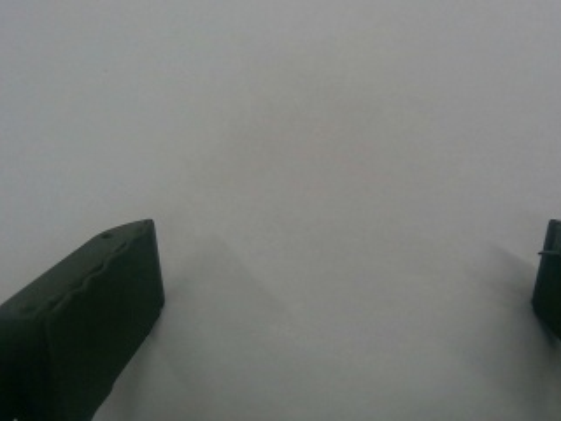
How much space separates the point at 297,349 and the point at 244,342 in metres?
0.013

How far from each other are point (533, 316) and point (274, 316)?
65 millimetres

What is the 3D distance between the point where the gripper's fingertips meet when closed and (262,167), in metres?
0.032

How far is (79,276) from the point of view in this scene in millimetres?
66

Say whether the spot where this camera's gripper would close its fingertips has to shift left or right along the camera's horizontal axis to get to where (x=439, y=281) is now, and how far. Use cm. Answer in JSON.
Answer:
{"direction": "right", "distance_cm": 2.3}

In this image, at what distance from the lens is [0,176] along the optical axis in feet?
0.397

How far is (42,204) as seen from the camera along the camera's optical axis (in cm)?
11.5

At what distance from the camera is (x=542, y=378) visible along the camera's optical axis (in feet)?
0.275

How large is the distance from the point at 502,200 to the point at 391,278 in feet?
0.134

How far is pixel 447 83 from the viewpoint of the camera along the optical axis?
125 millimetres

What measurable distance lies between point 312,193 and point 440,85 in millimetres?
60

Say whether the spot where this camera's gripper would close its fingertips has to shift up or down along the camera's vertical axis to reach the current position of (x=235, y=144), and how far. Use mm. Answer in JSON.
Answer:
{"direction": "up", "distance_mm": 29}

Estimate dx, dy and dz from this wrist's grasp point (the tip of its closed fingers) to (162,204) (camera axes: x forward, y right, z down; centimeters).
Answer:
(0.1, -5.2, -1.0)

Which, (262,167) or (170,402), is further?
(262,167)

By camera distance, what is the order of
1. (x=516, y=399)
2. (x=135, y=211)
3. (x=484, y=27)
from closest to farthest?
(x=516, y=399) → (x=135, y=211) → (x=484, y=27)

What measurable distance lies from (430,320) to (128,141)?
103 millimetres

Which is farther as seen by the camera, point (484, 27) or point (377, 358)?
point (484, 27)

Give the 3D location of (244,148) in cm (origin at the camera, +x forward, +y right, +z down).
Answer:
(11.9, -1.1, -1.9)

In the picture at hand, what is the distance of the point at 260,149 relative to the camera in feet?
0.387

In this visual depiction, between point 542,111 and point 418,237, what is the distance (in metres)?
0.064

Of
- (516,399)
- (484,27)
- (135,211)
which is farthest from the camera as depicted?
(484,27)

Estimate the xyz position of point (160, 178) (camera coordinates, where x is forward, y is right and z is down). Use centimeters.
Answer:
(11.6, -3.5, -1.0)

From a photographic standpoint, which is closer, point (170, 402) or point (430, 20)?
point (170, 402)

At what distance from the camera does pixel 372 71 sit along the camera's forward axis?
13.0cm

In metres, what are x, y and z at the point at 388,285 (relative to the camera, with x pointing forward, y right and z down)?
(0.097, 0.028, 0.019)

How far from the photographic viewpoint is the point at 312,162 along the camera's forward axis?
115mm

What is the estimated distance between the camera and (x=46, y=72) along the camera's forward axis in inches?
5.47
